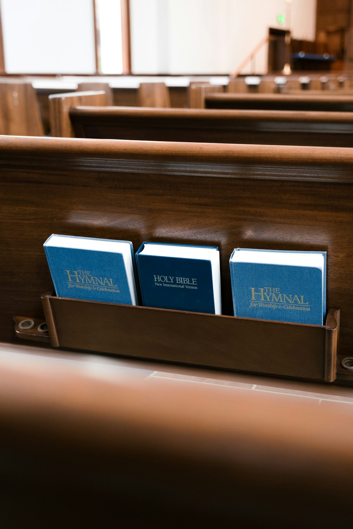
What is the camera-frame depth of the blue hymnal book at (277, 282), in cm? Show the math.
Opposite edges: (231, 286), (326, 286)
Actual size parallel to the image plane ≈ 12.4 cm
Apparent size = 326 − 231 = 95 px
Focal length ≈ 480 px
Depth = focal length × actual size ÷ apparent size = 480 × 12.4 ÷ 95 = 62.7 cm
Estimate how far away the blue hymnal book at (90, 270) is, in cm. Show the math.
Opposite edges: (48, 265), (134, 273)
Actual size parallel to the image plane ≈ 12.7 cm
Apparent size = √((134 − 48)² + (273 − 265)²) = 86 px
Depth = focal length × actual size ÷ apparent size = 480 × 12.7 ÷ 86 = 70.9 cm
